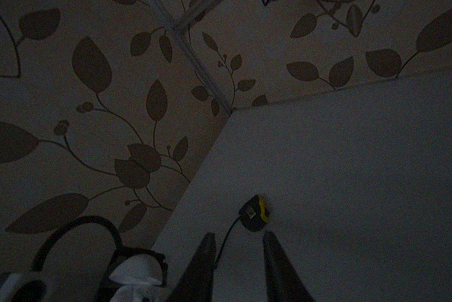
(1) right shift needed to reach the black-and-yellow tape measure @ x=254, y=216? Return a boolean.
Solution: true
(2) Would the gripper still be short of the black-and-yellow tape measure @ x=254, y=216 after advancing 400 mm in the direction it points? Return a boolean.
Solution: false
